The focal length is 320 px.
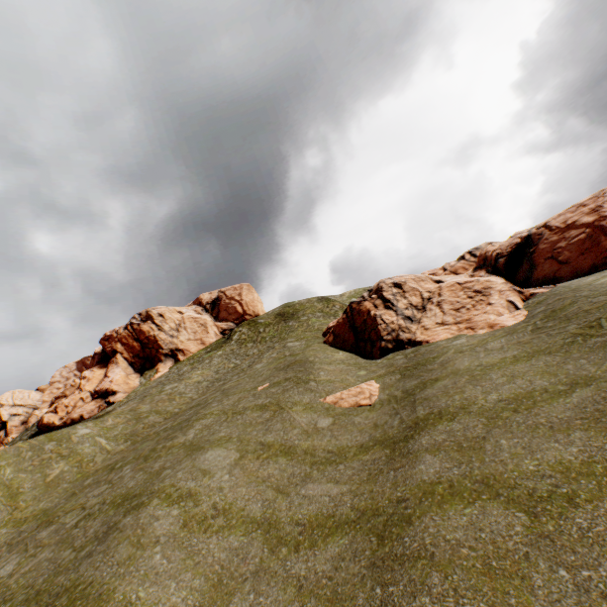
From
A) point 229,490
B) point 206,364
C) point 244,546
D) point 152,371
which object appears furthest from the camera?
point 152,371

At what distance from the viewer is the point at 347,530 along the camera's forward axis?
25.6ft

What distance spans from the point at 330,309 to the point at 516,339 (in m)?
31.5

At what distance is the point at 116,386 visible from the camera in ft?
134

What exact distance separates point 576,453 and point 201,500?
10.5 meters

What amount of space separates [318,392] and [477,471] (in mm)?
10626

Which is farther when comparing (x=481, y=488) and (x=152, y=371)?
(x=152, y=371)

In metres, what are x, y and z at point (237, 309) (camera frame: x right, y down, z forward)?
(-11.52, 1.12, 54.91)

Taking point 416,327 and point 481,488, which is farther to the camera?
point 416,327

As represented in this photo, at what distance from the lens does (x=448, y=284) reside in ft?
79.2

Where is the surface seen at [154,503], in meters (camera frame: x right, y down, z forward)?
(-5.03, 6.78, 10.82)

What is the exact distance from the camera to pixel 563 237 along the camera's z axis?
67.2ft

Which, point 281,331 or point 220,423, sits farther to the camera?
point 281,331

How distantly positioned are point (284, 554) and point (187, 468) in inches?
244

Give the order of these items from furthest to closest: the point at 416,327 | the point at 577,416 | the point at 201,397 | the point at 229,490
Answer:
the point at 201,397 → the point at 416,327 → the point at 229,490 → the point at 577,416

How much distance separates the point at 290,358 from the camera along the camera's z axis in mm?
25970

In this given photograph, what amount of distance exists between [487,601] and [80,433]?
26.1 m

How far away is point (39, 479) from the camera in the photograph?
1786 centimetres

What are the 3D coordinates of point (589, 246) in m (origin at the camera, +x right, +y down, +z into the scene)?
(16.80, -3.34, 18.50)

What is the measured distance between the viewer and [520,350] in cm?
1261

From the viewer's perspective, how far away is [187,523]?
973 centimetres

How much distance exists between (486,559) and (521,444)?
3140mm

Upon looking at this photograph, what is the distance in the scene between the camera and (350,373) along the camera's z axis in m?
19.7
